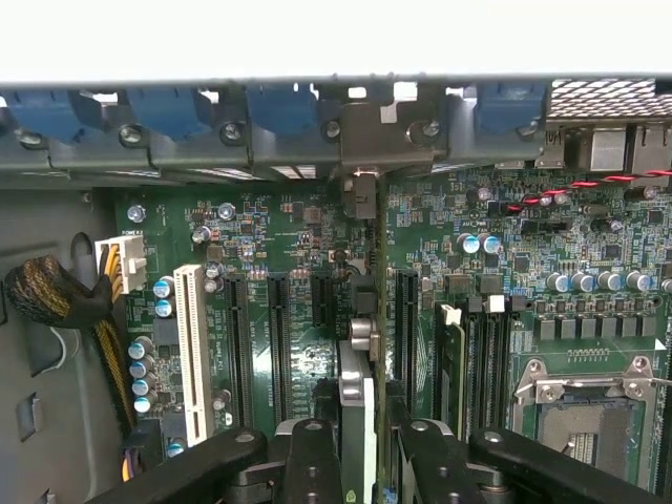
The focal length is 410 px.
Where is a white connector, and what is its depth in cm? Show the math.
Pixel: (131, 246)
Edges: (117, 236), (127, 293)
Size in the image = sqrt((127 - 117)**2 + (293 - 236)**2) = 58 px
Physical size ~ 2.4 cm
Depth = focal length * physical size / size in the image = 410 * 2.4 / 58 = 17.0 cm
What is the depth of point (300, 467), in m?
0.085
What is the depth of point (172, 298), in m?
0.195
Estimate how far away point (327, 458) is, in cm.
8.9
